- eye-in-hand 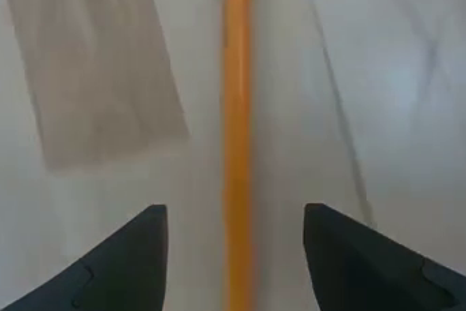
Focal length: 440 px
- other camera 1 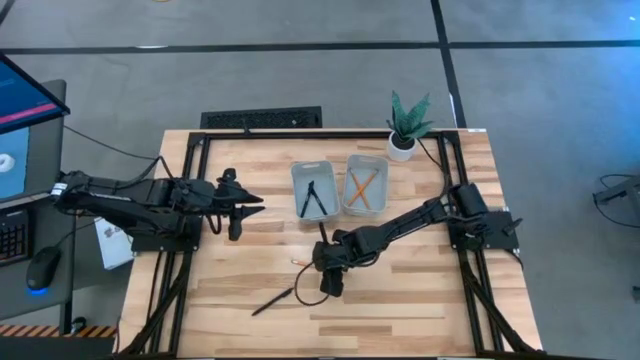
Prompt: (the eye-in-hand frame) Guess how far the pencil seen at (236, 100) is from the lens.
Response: About 122 mm from the camera.

